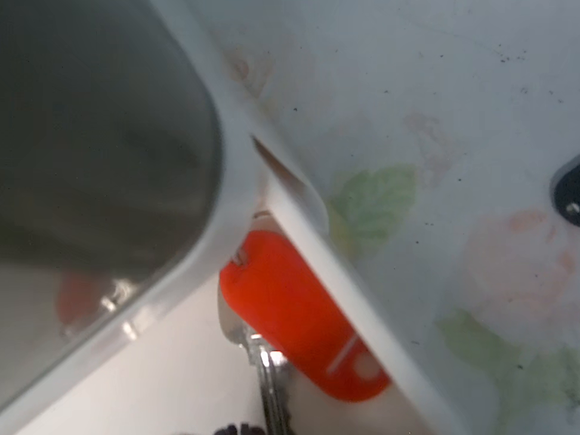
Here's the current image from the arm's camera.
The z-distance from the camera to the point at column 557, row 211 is 6.6 in.
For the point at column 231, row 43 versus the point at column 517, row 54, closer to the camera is the point at column 517, row 54.
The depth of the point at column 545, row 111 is 6.8 in.
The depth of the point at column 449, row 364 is 6.7 in.
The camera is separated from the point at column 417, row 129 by 7.2 in.
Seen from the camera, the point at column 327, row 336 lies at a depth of 3.9 in.
